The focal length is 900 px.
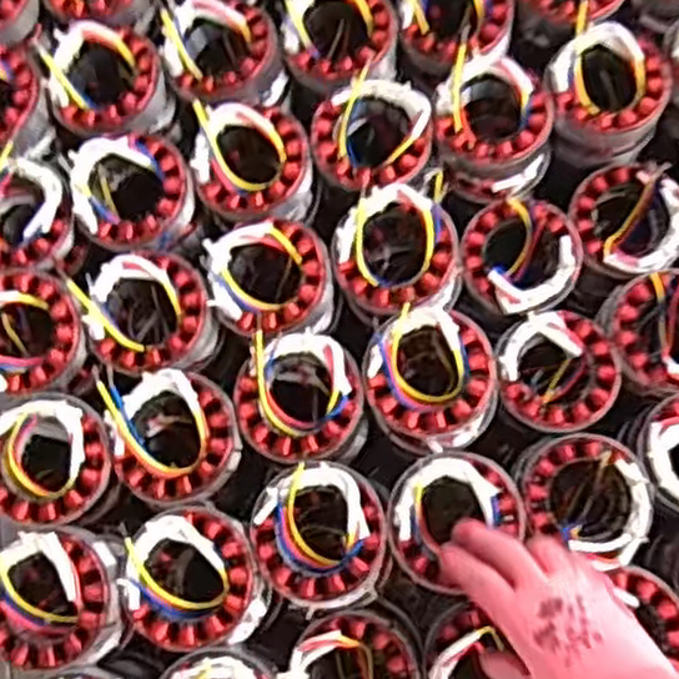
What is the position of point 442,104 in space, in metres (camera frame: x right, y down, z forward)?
(0.075, -0.172, 0.648)

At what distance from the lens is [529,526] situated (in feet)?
2.065

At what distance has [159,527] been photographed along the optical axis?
58.1cm

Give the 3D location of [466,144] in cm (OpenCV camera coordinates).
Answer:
(9.2, -14.2, 64.5)

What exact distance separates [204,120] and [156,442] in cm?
23.8

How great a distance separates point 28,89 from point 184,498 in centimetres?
31.9

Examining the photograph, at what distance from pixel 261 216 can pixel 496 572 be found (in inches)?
11.45

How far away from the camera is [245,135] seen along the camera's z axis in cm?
68.4

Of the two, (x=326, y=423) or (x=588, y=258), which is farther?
(x=588, y=258)

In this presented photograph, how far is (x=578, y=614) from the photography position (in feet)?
1.653

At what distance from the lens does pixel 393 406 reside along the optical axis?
0.607 metres

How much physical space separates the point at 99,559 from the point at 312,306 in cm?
21.5

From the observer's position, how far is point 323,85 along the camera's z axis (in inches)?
26.60

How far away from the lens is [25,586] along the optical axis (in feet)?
2.042

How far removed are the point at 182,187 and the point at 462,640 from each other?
0.364m

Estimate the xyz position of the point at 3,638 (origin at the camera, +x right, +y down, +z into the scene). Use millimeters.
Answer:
(-213, 188, 586)

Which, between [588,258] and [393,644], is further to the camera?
[588,258]

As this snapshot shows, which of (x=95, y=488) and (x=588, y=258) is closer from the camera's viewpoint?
(x=95, y=488)

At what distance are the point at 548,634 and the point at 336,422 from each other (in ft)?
0.613

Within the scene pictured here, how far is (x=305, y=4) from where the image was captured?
663mm

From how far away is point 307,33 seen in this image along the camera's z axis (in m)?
0.676
